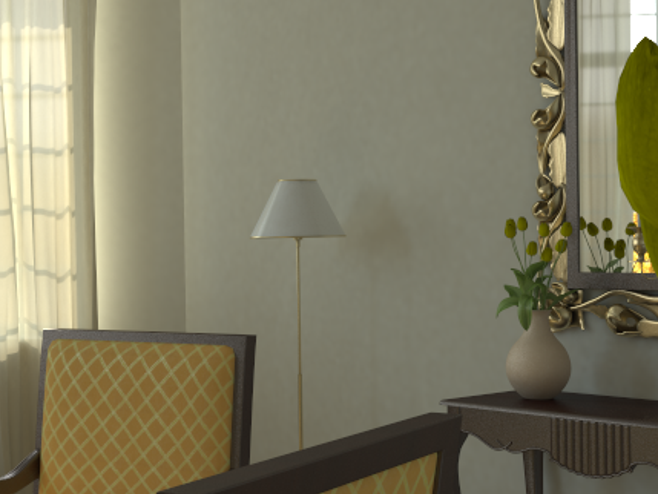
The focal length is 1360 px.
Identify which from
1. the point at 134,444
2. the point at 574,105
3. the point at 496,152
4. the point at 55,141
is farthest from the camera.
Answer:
the point at 55,141

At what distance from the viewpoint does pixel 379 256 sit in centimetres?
554

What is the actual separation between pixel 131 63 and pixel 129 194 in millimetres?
619

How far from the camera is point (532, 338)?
4.62 meters

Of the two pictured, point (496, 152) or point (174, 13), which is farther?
point (174, 13)

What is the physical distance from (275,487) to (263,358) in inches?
183

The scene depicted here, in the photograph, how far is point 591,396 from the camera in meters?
4.71

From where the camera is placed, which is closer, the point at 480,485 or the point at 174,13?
the point at 480,485

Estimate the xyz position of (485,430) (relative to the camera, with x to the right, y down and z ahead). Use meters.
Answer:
(0.50, 0.59, 4.51)

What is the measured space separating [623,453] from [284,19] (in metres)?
2.60

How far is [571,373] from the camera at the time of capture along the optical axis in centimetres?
491

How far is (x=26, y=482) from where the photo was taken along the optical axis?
3.54 meters

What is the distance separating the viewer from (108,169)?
6.42 metres

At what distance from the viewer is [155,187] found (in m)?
6.41

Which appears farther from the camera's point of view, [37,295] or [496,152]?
[37,295]

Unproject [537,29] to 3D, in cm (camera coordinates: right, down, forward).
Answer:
(73, -77, 497)

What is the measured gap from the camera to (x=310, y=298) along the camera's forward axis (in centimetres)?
582

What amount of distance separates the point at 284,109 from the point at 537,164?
4.40ft

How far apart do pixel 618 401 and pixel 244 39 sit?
8.08ft

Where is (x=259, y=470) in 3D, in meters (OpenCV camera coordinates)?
(-0.07, 0.23, 1.40)

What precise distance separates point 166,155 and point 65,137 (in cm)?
49

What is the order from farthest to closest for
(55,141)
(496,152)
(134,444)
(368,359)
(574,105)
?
(55,141)
(368,359)
(496,152)
(574,105)
(134,444)

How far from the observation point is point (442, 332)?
17.4 ft
